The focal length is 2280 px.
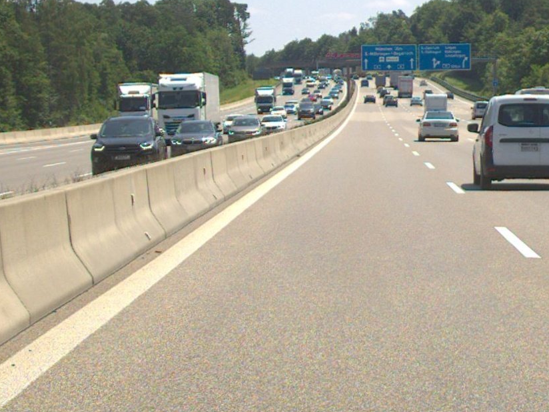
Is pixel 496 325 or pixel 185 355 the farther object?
pixel 496 325

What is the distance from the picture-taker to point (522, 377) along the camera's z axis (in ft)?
41.6

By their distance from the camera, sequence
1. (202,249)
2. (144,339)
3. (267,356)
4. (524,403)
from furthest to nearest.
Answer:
(202,249), (144,339), (267,356), (524,403)

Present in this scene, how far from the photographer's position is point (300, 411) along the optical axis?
447 inches

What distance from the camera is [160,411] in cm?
1115

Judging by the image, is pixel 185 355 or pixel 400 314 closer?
pixel 185 355

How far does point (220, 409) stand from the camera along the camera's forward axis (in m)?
11.4

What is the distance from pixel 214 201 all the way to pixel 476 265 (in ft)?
32.1

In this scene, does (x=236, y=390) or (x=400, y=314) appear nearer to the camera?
(x=236, y=390)

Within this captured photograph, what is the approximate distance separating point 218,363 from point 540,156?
1119 inches

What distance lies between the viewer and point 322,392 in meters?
12.1

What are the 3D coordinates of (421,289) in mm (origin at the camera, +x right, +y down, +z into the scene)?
(1208, 681, 18810)

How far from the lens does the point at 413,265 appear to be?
2144 cm

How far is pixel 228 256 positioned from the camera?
74.6 feet

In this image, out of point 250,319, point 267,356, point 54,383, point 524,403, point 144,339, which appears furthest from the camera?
point 250,319

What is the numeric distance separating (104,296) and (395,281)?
117 inches

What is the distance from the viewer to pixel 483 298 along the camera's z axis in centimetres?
1801

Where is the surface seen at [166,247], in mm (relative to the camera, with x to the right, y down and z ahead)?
(-1106, 418, 23673)

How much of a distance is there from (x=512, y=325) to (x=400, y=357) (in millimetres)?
2027

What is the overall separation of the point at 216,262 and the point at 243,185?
49.2 feet

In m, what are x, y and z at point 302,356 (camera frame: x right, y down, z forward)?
(0.17, 0.91, 14.00)

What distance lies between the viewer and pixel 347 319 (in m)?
16.3

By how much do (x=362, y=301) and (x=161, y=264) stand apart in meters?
4.18
